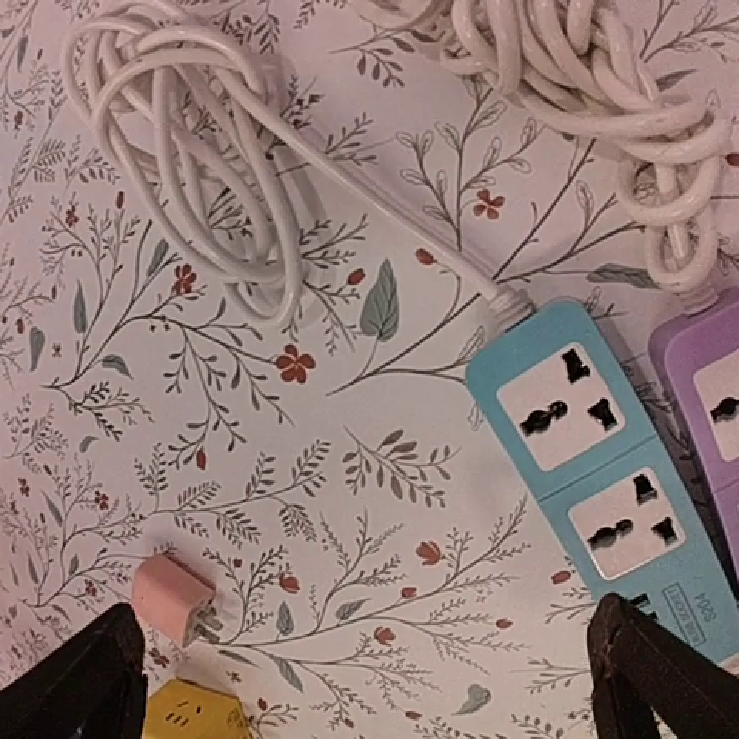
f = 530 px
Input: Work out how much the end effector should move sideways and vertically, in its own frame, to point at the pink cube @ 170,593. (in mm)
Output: Left by 106 mm, down by 138 mm
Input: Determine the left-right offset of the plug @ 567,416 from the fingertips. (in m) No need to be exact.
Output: Right by 0.07 m
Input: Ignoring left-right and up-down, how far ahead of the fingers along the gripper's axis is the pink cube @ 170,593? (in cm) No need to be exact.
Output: 12 cm
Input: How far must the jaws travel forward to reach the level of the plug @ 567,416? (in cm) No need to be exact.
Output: 8 cm
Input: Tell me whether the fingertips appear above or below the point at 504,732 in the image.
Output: Above
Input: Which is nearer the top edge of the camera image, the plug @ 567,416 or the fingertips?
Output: The plug @ 567,416
